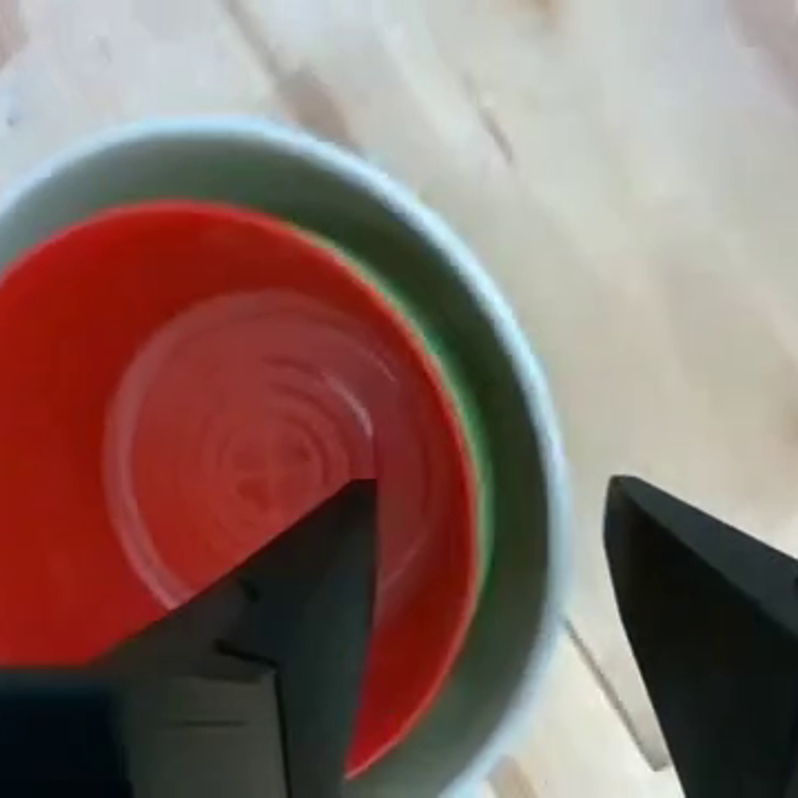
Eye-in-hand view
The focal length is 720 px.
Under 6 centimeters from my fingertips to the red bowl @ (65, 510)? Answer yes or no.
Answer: No.
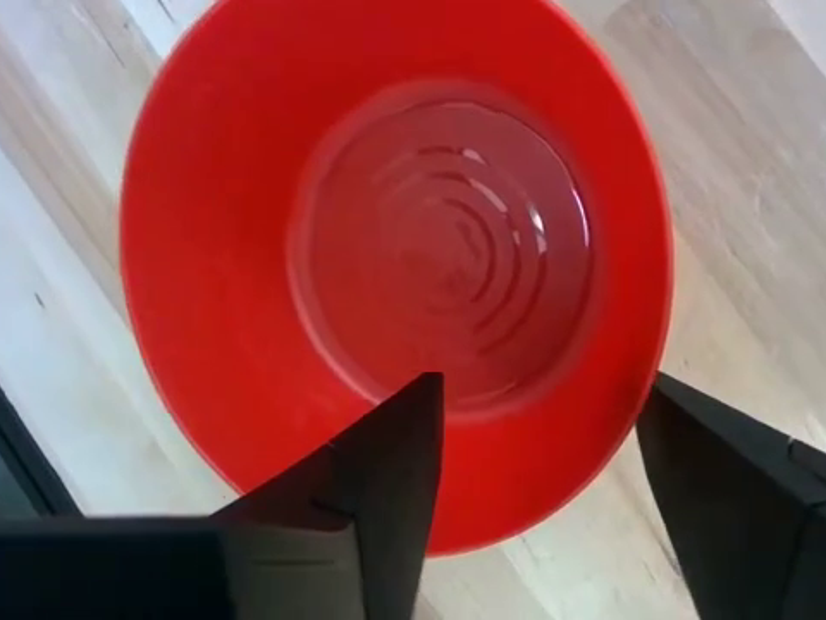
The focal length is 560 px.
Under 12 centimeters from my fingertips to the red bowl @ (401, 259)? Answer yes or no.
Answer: Yes.
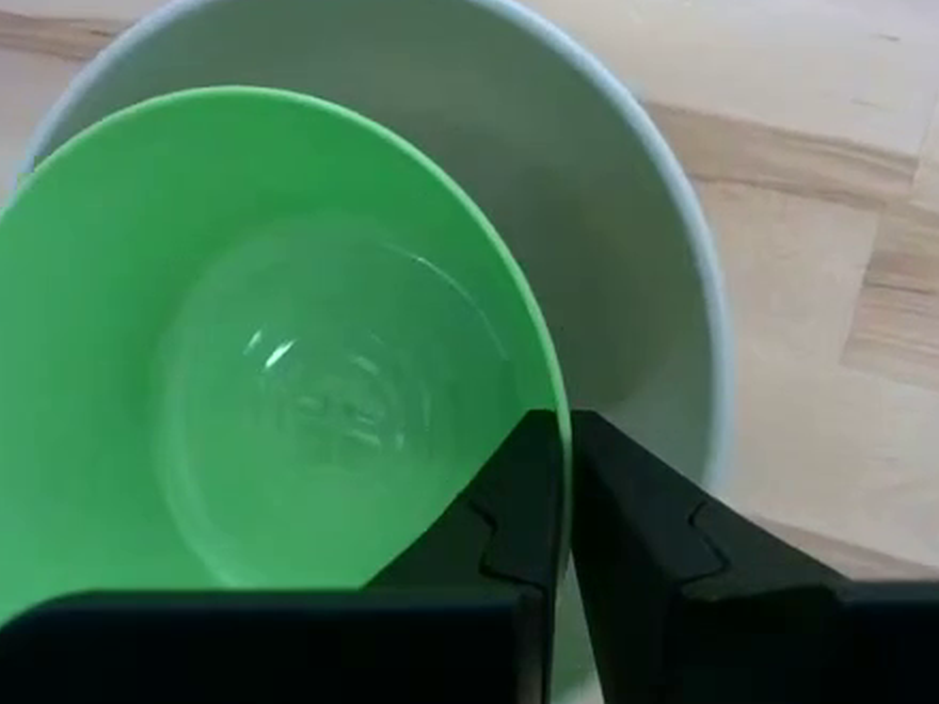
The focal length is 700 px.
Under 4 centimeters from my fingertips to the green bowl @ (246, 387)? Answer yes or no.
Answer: No.
